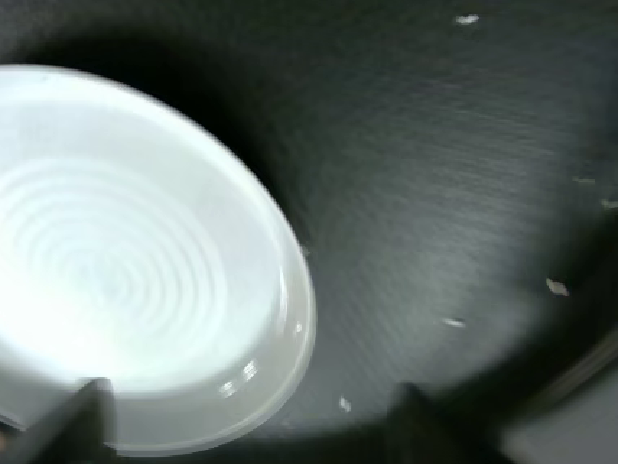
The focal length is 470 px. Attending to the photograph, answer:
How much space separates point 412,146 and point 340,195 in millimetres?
31

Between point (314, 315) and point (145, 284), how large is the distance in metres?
0.075

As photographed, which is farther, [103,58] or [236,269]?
[236,269]

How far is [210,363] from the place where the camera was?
21.9 centimetres

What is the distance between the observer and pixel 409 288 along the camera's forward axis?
20.4 cm

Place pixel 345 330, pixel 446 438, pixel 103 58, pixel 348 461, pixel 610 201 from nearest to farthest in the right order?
pixel 446 438, pixel 103 58, pixel 610 201, pixel 345 330, pixel 348 461

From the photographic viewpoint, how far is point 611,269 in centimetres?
19.3

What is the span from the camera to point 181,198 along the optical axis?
0.179 m

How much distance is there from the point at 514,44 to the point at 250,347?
15.5cm

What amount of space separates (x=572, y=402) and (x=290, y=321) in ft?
0.434

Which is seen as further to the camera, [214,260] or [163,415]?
[163,415]

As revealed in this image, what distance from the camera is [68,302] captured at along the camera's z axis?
0.202 metres

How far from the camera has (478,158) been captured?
17.1 cm

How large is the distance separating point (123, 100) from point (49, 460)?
0.121 metres

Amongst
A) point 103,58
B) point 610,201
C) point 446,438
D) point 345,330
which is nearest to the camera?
point 446,438

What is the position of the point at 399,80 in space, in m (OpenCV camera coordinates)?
(0.029, -0.050, 0.159)

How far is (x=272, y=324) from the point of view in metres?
0.206

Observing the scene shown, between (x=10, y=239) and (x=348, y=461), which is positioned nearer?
(x=10, y=239)

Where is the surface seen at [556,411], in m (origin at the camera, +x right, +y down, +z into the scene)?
(0.111, 0.082, 0.229)

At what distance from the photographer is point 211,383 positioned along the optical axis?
0.225m

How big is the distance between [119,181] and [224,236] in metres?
0.046

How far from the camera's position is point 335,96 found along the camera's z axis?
0.161 meters

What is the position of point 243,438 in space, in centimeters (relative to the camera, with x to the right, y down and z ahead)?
(-3.6, 11.3, 25.2)
